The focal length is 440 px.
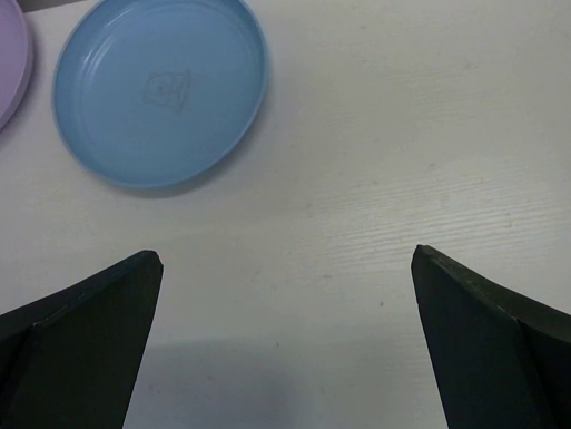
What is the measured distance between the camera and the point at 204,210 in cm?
37.5

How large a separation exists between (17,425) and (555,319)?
100mm

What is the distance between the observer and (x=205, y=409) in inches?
13.64

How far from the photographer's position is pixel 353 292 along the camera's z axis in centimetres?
34.0

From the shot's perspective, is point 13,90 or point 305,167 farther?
point 13,90

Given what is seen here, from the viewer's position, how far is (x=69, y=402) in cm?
9.4

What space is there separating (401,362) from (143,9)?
38.2 centimetres

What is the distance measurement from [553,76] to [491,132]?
0.224 feet

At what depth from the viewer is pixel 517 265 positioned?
320 mm

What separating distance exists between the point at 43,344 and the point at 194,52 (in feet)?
1.177

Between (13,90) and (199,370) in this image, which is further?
(13,90)

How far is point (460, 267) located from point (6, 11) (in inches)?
19.97

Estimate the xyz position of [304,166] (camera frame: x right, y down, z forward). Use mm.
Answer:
(16, -40, 365)

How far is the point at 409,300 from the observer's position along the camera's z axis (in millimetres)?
331

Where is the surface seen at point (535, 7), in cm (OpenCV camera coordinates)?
(20.9, -17.2, 35.1)

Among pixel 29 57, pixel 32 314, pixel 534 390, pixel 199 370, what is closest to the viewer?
pixel 534 390

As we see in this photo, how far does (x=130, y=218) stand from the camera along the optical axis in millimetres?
386

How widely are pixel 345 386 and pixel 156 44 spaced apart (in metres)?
0.338

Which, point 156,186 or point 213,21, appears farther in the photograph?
point 213,21

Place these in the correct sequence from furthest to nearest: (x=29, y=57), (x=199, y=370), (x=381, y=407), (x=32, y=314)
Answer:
(x=29, y=57) → (x=199, y=370) → (x=381, y=407) → (x=32, y=314)

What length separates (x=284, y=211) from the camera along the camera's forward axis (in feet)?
1.186

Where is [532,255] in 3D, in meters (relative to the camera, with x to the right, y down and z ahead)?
(0.183, 0.031, 0.319)

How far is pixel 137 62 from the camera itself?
1.331 feet
